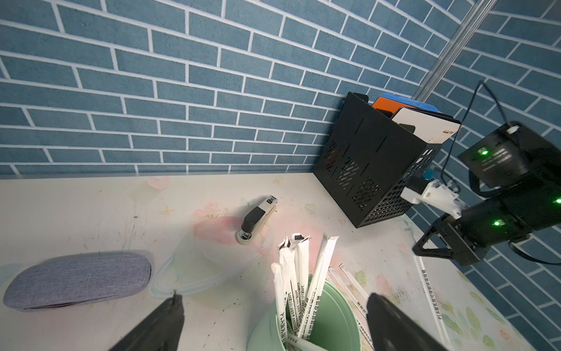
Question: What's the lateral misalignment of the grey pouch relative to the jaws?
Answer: Looks like 29.0 cm left.

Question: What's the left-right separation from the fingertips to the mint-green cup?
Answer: Looks like 7.6 cm right.

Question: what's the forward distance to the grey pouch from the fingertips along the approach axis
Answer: Around 13.9 cm forward.

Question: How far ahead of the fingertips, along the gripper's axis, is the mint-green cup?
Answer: I'd say 7.7 cm.

